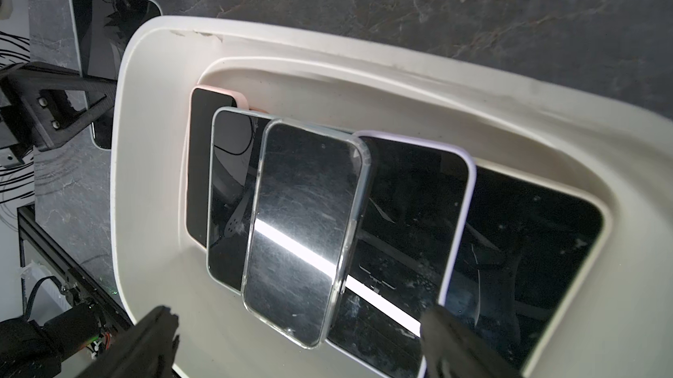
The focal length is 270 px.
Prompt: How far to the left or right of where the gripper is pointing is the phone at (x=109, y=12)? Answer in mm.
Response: left 245

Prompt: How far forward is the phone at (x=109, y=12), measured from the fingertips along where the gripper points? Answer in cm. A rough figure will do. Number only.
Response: 32

